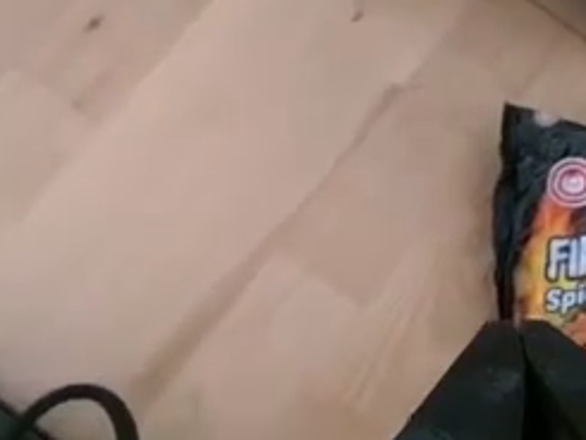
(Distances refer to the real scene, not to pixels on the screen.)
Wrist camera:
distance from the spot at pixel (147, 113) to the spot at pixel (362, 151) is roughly 95 millimeters
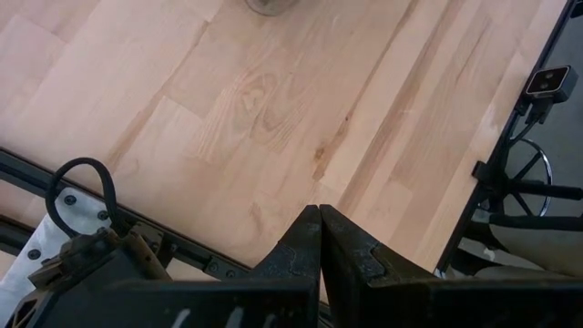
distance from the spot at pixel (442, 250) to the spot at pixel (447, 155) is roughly 136 millimeters
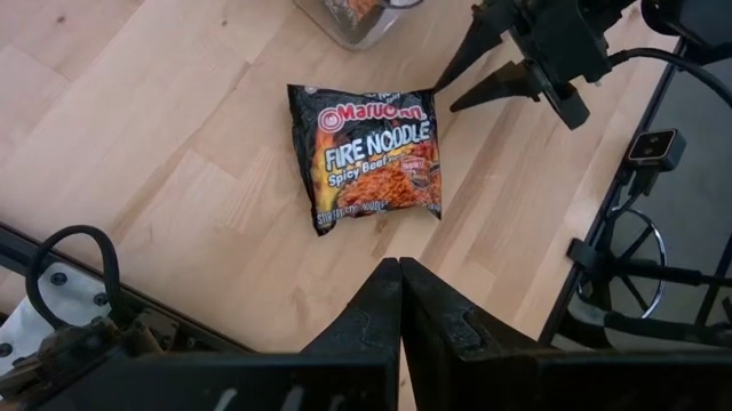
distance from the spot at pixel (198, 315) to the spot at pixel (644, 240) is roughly 1716 millimeters
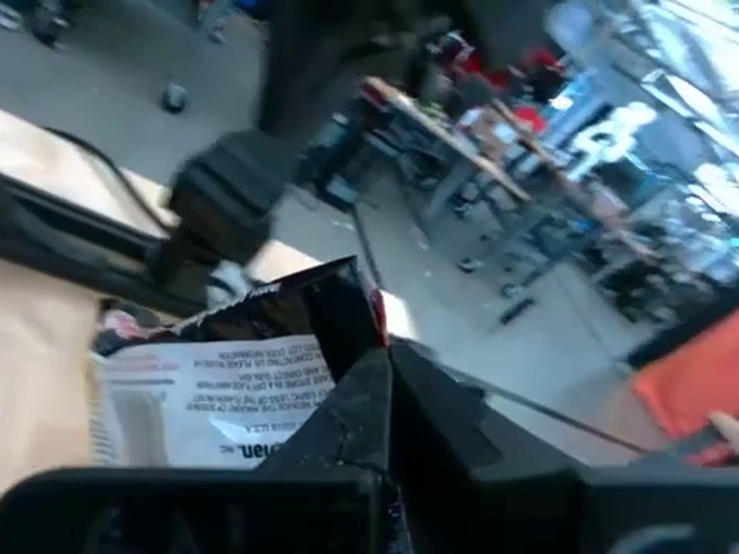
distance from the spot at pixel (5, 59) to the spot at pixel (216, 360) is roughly 2233 millimeters
